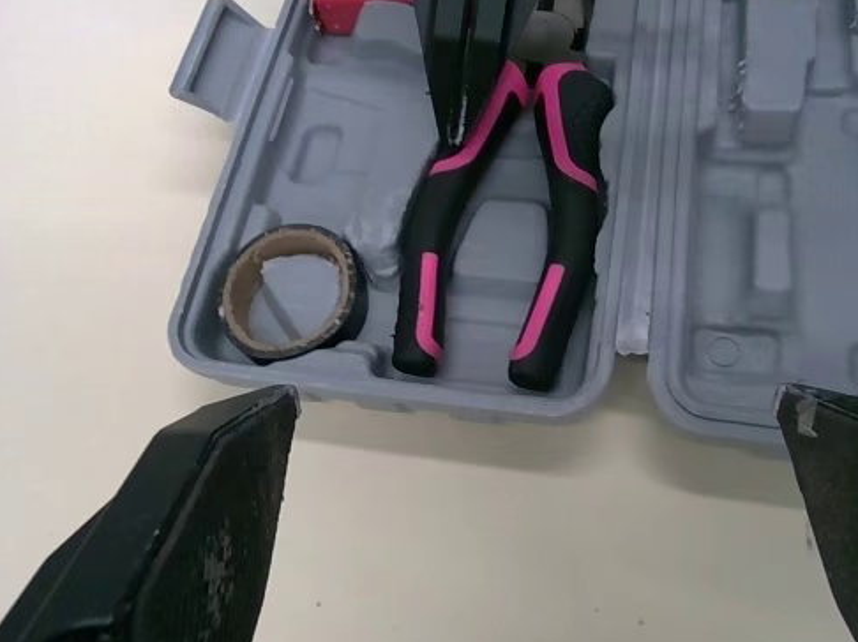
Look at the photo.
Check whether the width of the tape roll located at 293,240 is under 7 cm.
yes
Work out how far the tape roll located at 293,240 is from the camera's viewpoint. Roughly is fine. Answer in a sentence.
The estimated depth of the tape roll located at 293,240 from the camera is 20 cm.
